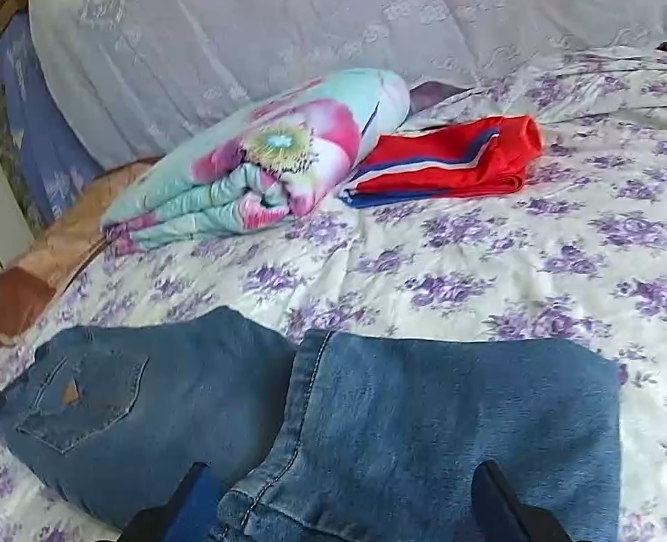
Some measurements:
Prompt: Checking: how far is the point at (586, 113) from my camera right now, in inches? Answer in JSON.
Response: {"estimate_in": 19.9}

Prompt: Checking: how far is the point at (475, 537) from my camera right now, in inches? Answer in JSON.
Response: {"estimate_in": 4.7}

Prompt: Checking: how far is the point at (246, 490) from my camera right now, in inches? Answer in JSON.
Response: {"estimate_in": 6.7}

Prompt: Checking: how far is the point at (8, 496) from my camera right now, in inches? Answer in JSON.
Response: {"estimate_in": 9.5}

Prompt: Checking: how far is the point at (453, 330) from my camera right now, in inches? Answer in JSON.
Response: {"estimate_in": 10.4}

